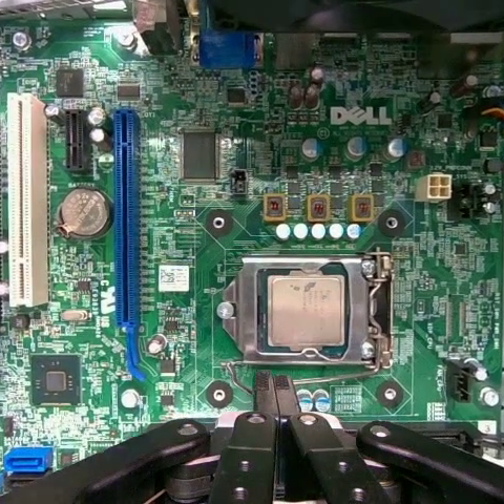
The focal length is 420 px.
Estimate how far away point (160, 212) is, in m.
0.180
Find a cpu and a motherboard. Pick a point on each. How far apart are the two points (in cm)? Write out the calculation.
Cpu: at (305, 313), depth ≈ 17.5 cm
Motherboard: at (182, 337), depth ≈ 18.1 cm
Gap in the image plane ≈ 5.4 cm
Depth gap = 18.1 - 17.5 = 0.6 cm
Distance = sqrt(gap in the image plane^2 + depth gap^2) = sqrt(5.4^2 + 0.6^2) = 5.4 cm
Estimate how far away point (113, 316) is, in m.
0.181
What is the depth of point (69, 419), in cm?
18.2
